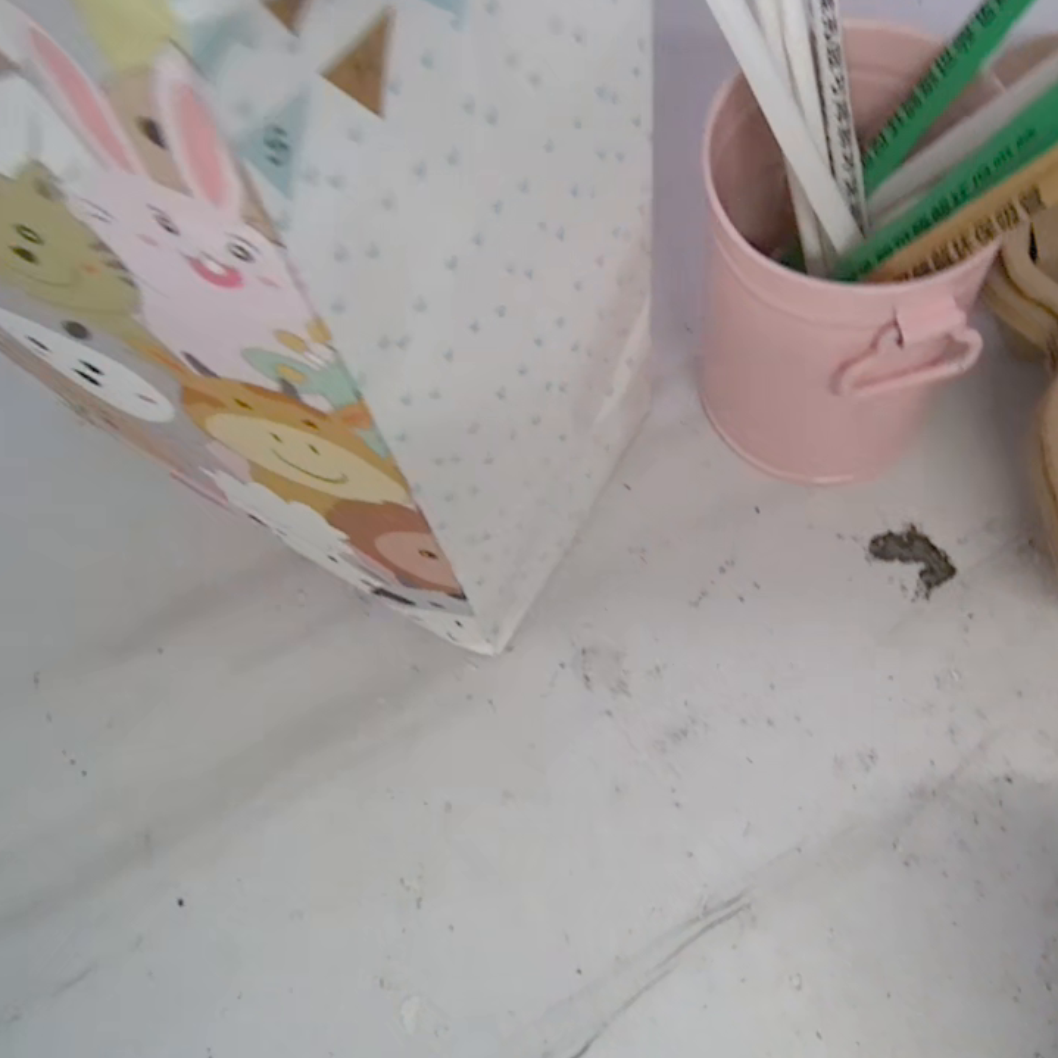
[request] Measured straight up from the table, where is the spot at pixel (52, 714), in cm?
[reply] 0.0
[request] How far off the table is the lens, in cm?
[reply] 34.4
